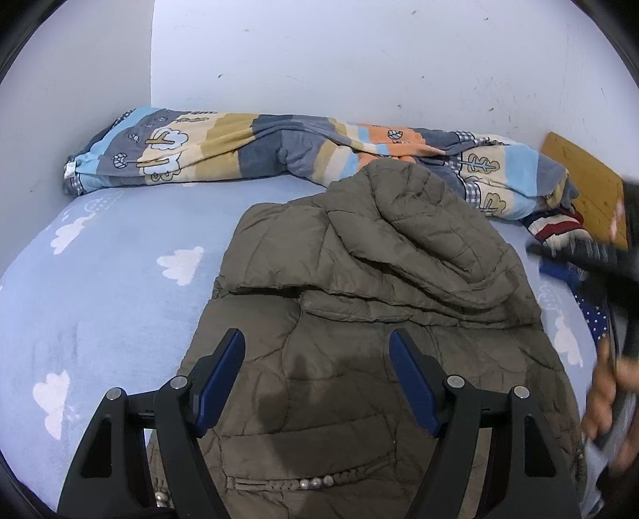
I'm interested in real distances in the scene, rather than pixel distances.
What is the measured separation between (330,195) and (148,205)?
418 millimetres

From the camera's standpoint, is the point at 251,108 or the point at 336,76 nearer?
the point at 336,76

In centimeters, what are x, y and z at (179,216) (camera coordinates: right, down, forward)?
(-27.1, -9.9, 42.1)

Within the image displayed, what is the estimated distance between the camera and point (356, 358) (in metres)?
0.223

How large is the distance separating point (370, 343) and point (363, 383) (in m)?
0.046

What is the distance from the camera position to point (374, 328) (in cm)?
25.3

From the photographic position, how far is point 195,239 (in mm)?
377

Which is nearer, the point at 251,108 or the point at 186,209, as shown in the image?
the point at 186,209

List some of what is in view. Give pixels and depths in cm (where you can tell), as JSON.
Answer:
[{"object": "patterned blanket", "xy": [240, 144], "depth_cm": 49.4}, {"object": "olive-brown quilted hooded jacket", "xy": [360, 260], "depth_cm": 26.8}, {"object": "striped cloth", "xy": [559, 228]}, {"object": "wooden headboard", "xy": [583, 188]}]

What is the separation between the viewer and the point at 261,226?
309 millimetres

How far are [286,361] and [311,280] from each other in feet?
0.275

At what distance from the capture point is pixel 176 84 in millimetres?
714

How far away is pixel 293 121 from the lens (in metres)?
0.508

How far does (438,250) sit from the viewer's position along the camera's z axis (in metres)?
0.252

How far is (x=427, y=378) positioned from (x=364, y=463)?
0.468 feet

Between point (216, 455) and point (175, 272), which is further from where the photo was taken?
point (175, 272)

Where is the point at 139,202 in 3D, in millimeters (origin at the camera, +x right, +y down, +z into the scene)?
(-419, -152, 451)

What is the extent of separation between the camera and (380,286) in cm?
25.4
